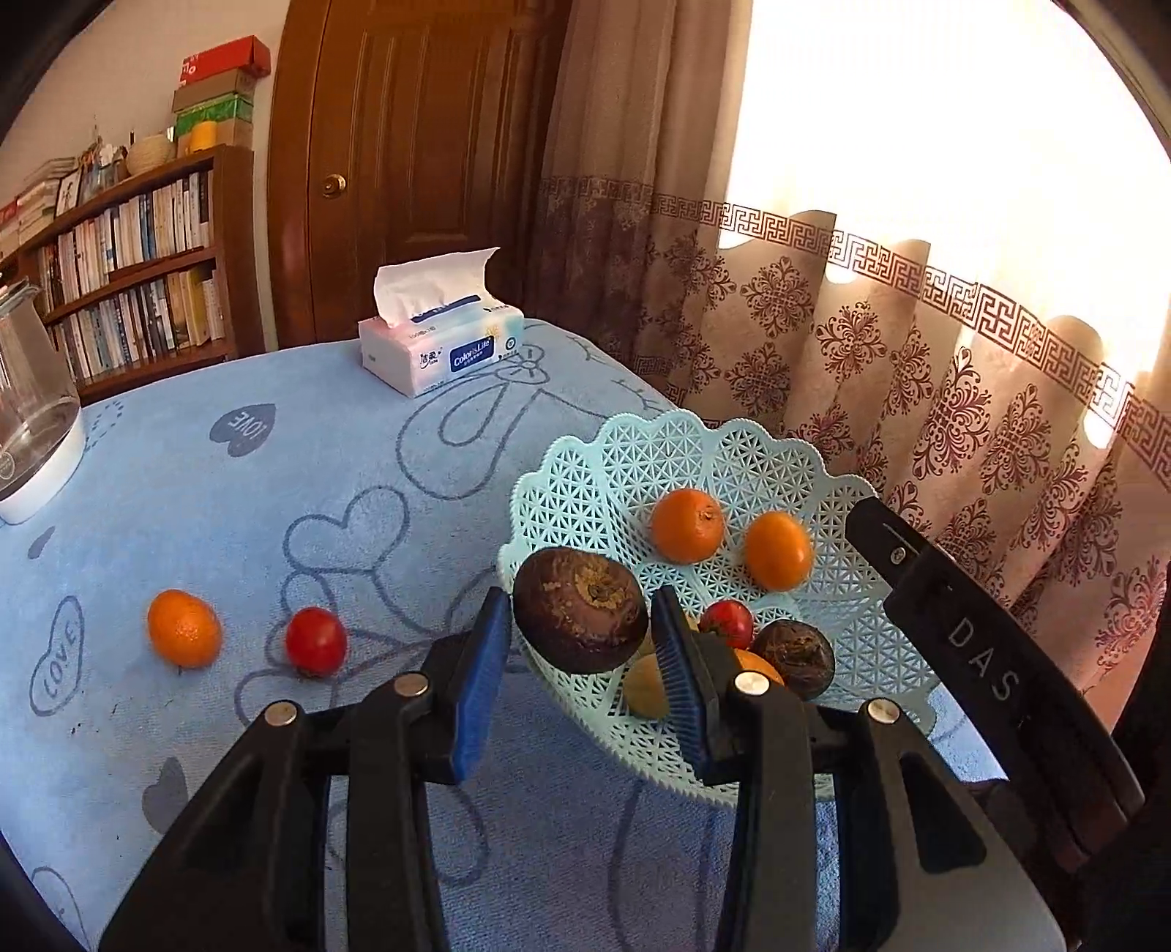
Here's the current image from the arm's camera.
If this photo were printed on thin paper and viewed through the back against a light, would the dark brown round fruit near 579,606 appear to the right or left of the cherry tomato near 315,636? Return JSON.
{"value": "left"}

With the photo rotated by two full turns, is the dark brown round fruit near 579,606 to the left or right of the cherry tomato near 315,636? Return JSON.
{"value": "right"}

